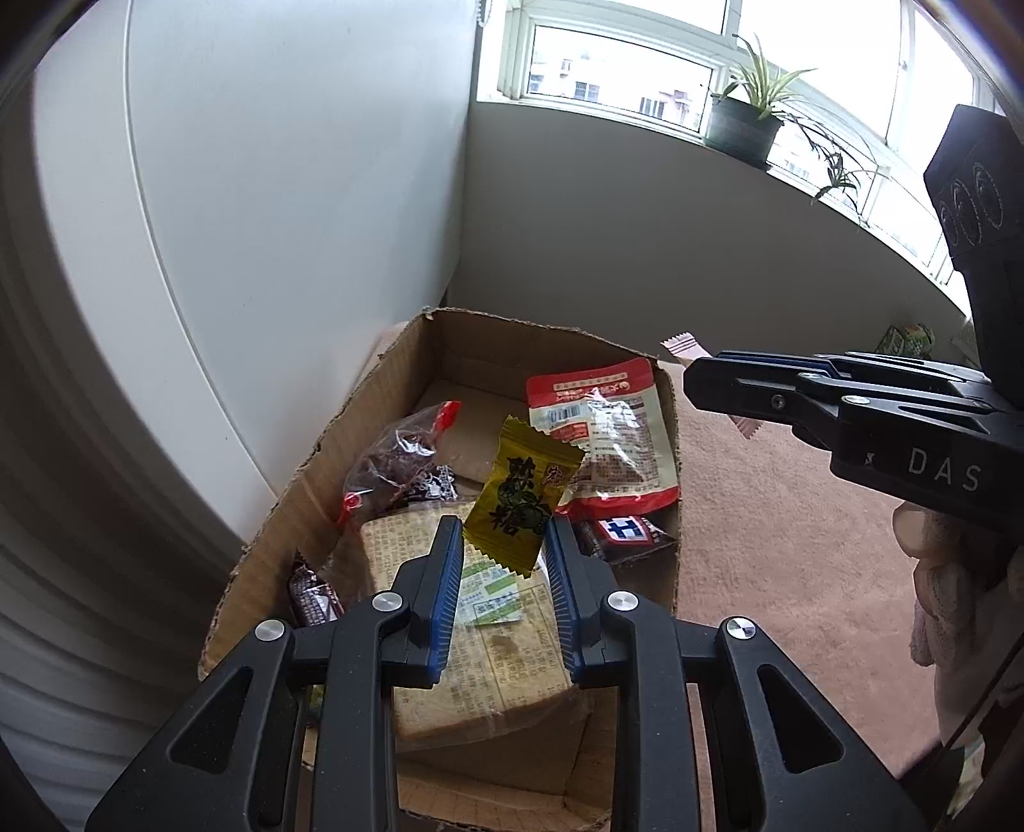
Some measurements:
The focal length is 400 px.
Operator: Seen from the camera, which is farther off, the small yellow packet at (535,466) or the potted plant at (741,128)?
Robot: the potted plant
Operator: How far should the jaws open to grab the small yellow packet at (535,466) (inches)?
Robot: 0.8 inches
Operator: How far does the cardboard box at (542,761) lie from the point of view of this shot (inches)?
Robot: 5.2 inches
